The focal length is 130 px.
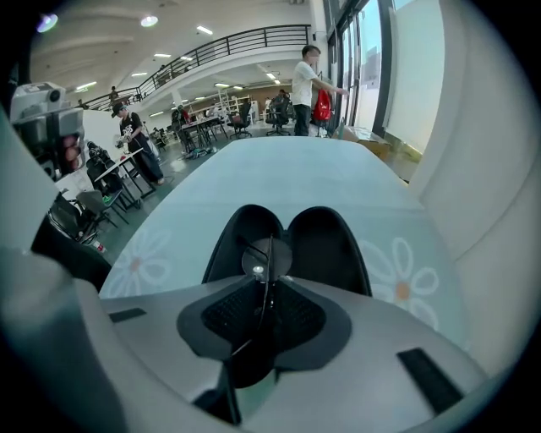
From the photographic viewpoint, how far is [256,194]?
0.764 feet

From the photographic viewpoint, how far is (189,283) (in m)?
0.126

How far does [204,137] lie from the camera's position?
3.001 meters

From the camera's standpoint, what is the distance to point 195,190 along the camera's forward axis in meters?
0.267

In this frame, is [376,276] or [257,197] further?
[257,197]

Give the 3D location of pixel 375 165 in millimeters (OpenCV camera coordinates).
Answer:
(316, -144, 299)

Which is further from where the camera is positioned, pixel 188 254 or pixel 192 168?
pixel 192 168

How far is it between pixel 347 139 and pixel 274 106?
3.079m

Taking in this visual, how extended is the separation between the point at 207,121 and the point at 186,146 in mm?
865

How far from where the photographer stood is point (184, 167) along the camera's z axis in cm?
214.9

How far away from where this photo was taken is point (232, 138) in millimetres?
3405

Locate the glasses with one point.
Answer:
(269, 254)

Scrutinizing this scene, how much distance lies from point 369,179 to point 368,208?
114 mm

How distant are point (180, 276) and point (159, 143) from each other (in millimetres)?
5612

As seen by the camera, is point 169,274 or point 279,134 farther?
point 279,134

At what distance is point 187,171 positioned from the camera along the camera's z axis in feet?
6.640

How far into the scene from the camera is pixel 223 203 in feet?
0.731

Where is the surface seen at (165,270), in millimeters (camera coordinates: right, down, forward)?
(-141, 77, 137)
